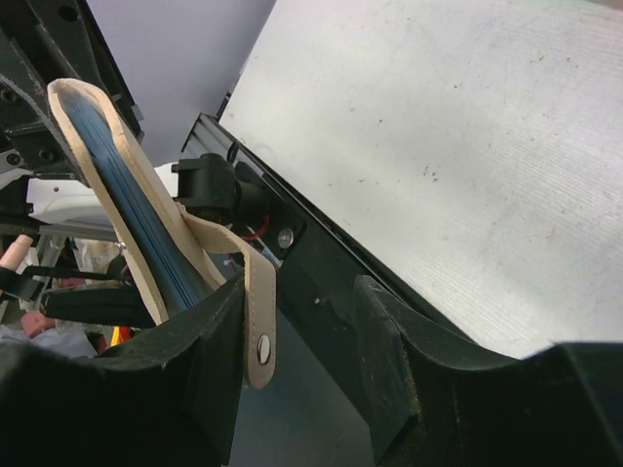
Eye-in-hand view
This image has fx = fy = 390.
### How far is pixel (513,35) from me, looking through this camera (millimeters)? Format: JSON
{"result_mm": 398}

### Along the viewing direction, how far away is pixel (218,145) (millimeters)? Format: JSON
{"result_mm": 720}

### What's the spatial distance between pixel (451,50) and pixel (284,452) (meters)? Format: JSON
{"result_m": 0.555}

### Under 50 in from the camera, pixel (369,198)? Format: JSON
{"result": true}

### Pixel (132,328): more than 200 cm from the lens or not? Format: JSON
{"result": false}

